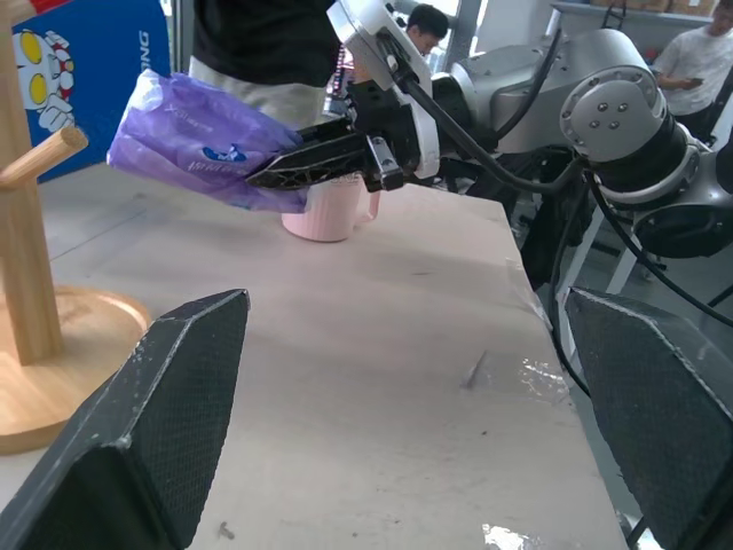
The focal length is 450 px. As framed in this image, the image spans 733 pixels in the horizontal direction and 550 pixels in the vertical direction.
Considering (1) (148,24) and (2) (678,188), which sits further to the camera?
(1) (148,24)

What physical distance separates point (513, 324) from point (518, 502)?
17.1 cm

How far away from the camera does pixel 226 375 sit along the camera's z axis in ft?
0.284

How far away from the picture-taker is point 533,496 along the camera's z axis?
223mm

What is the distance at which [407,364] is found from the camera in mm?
298

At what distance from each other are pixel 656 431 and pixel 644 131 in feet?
0.907

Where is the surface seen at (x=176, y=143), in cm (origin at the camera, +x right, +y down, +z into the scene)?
(-10.2, -7.3, 24.6)

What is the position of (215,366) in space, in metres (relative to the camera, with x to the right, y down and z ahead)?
(-0.027, 0.016, 0.082)

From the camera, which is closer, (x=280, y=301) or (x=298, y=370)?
(x=298, y=370)

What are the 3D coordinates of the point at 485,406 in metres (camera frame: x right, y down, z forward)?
(0.074, 0.078, 0.276)

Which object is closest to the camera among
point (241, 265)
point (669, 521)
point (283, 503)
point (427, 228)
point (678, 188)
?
point (669, 521)

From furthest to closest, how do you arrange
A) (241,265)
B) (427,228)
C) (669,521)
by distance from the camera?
(427,228) > (241,265) > (669,521)

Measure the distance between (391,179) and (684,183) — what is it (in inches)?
8.24

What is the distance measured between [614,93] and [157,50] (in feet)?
1.904

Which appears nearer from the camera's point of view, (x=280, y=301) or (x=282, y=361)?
(x=282, y=361)

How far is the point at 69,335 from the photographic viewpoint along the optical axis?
0.252 meters

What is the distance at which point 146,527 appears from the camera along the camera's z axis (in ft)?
0.199

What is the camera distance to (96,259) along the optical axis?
0.347 meters

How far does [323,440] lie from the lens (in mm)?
231

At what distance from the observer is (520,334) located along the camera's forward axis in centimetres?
35.6

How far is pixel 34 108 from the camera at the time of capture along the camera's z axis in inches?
16.07

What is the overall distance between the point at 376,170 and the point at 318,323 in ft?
0.374

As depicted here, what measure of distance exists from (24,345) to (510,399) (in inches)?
10.70
